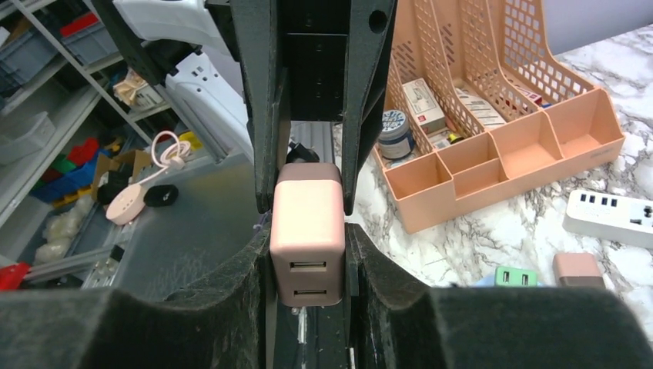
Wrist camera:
Question: Getting the plug to the white strip means moving it which way on screen, right or left?
Answer: right

Question: Is the plug too broad to fit between fingers with a 5 cm opening?
Answer: no

Question: i need to know: does the plug go farther from the camera or closer to the camera when it's moved to the white strip?
Answer: farther

